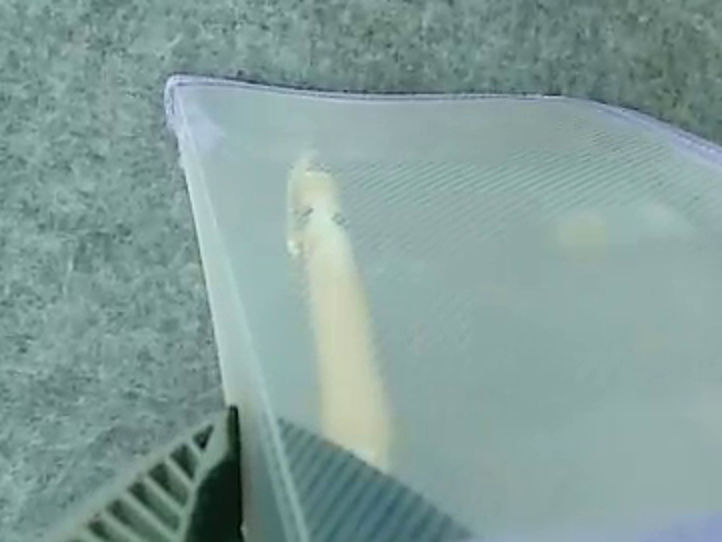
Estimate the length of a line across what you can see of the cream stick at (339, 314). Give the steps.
Real size ≈ 1.2 cm
Edge pixels: (310, 319), (368, 310)
Size in pixels = sqrt((368 - 310)^2 + (319 - 310)^2) = 59 px
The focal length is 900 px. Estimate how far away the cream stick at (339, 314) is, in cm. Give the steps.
Distance = focal length * real size / size in pixels = 900 * 1.2 / 59 = 18.3 cm
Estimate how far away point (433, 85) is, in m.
0.267
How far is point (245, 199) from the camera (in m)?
0.201
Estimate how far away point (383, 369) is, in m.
0.174
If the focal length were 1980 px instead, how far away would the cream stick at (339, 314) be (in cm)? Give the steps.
Distance = focal length * real size / size in pixels = 1980 * 1.2 / 59 = 40.3 cm
